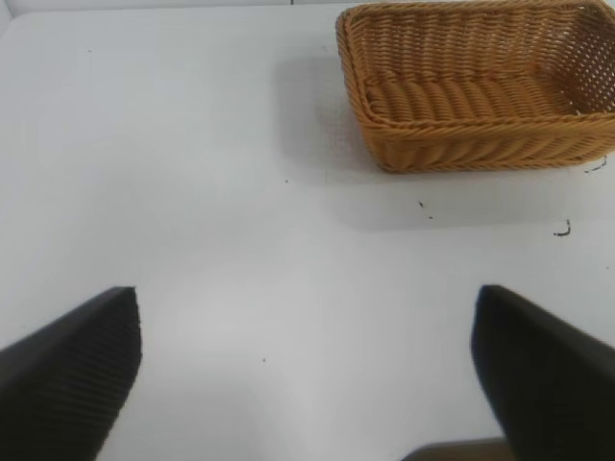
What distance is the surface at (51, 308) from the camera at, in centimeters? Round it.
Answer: 39 centimeters.
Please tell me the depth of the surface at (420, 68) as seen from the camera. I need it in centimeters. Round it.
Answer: 55 centimeters.
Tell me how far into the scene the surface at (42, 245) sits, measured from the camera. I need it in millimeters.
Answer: 423 millimeters.
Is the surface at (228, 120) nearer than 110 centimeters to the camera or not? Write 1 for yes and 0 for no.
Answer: 1
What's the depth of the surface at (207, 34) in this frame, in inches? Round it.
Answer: 25 inches.
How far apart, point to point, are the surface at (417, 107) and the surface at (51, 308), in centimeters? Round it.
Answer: 39 centimeters.
